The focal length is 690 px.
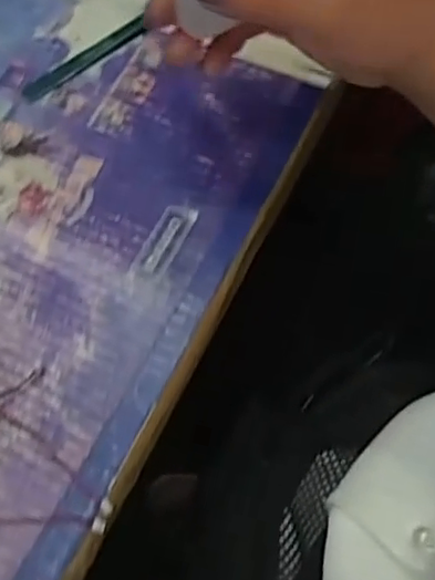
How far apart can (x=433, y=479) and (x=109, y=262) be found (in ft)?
0.590

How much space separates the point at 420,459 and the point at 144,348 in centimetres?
13.7

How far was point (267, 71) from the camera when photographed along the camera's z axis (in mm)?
383

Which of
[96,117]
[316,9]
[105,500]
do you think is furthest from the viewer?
[96,117]

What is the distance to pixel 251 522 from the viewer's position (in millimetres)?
424

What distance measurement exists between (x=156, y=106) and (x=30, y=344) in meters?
0.148

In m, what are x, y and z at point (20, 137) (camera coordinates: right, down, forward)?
(-0.108, -0.084, 0.367)

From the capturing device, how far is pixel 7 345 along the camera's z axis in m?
0.323

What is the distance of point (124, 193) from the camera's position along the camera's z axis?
1.160ft

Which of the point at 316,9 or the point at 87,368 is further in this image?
the point at 87,368

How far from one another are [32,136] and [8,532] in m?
0.203

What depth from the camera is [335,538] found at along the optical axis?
0.321 m

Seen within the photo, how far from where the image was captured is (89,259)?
0.339m

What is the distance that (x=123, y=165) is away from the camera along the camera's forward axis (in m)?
0.360

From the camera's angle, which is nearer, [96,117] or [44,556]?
[44,556]

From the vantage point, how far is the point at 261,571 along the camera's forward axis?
41.4 centimetres

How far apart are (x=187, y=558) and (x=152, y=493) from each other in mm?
42

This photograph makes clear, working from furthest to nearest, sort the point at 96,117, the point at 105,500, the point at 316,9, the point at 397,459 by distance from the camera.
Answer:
the point at 96,117 → the point at 397,459 → the point at 105,500 → the point at 316,9

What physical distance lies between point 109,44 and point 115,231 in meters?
0.119

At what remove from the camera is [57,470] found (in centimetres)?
30.3

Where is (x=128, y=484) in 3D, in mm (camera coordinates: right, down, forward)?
(-40, 86, 306)

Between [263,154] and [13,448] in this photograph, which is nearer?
[13,448]

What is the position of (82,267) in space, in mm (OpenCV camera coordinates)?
(-68, -11, 338)
